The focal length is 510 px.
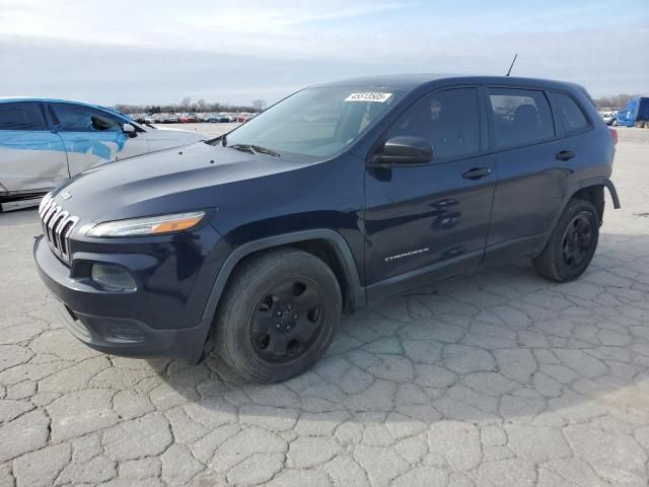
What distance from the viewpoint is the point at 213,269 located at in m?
2.50

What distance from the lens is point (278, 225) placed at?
2652mm

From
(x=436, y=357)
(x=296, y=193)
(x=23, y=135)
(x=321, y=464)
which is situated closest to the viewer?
(x=321, y=464)

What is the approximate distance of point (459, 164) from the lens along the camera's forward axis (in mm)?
3439

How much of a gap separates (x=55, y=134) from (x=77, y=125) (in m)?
0.37

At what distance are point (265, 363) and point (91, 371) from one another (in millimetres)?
1056

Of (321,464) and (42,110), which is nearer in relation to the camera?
(321,464)

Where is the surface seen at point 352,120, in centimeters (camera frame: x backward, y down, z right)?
(-334, -80, 18)

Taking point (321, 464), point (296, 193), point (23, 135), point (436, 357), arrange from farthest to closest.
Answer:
point (23, 135), point (436, 357), point (296, 193), point (321, 464)

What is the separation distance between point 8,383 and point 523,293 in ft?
12.4

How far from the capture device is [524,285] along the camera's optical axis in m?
4.53

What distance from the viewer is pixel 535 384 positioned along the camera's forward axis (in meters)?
2.95

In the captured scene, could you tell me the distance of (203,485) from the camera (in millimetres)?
2166

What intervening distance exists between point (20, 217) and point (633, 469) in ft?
24.0

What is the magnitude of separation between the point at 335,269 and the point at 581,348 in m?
1.75

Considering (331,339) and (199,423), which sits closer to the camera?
(199,423)

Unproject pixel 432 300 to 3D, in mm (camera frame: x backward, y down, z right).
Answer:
(-4152, 464, 874)

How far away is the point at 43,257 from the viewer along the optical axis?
115 inches

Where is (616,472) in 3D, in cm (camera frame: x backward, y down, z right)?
(-226, 101, 129)

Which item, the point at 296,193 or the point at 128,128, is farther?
the point at 128,128

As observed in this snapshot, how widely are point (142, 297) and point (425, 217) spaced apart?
69.0 inches

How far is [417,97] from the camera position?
3322 millimetres

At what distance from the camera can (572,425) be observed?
2.57m
